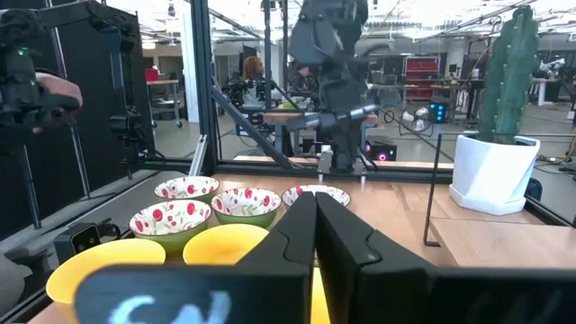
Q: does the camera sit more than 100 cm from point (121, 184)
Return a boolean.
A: true
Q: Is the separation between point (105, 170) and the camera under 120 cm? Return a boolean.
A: false
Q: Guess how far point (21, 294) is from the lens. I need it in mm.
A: 351 mm
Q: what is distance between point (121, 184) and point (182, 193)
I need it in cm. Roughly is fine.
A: 262 cm
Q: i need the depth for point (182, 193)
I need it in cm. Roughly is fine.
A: 57 cm
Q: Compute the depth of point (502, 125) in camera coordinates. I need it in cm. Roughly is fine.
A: 52 cm
